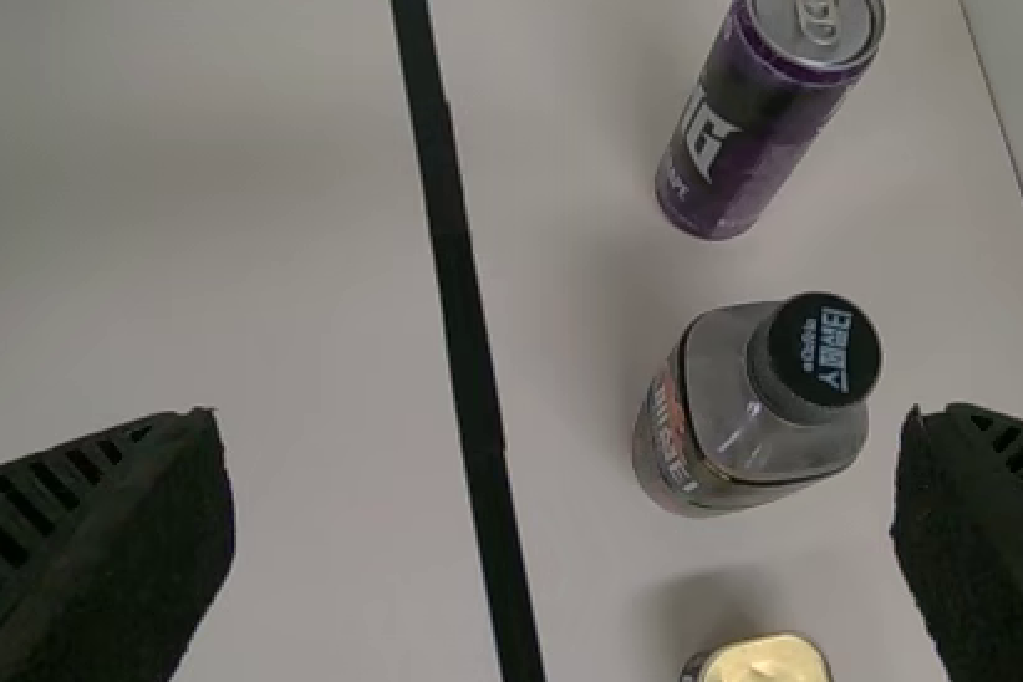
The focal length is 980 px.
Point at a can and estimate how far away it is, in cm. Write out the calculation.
Pixel: (807, 18)
Edge pixels: (704, 63), (825, 123)
Size in pixels = sqrt((825 - 704)^2 + (123 - 63)^2) = 135 px
True size ≈ 5.3 cm
Distance from the camera = focal length * true size / size in pixels = 980 * 5.3 / 135 = 38.5 cm
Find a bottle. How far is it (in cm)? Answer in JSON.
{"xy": [750, 416], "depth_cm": 32.6}
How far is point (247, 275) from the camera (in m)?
0.44
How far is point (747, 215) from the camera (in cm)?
47.0
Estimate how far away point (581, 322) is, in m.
0.47
